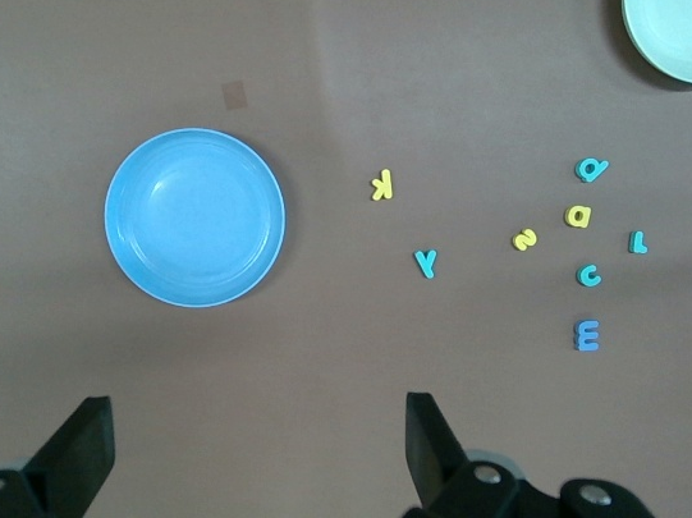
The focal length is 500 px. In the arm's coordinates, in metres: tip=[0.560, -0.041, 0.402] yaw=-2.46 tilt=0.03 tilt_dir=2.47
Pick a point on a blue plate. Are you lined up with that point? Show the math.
Blue plate: pixel (193, 207)
Spot straight below the gripper: (282, 233)
Gap right in the picture ≈ -0.100 m
Gap up in the picture ≈ 0.029 m
Picture right, in the arm's axes = (cos(yaw), sin(yaw)) = (cos(-2.46), sin(-2.46)) = (-0.777, -0.630)
Picture up, in the arm's axes = (-sin(yaw), cos(yaw)) = (0.630, -0.777)
Move = gap right · picture right + gap up · picture up = -0.100 · (-0.777, -0.630) + 0.029 · (0.630, -0.777) = (0.096, 0.040) m
Target = tip + move = (0.560, -0.041) + (0.096, 0.040) = (0.656, -0.001) m
Distance to move = √(0.096² + 0.040²) = 0.104 m
Lined up (within 0.02 m)? 0.104 ≥ 0.02, so no
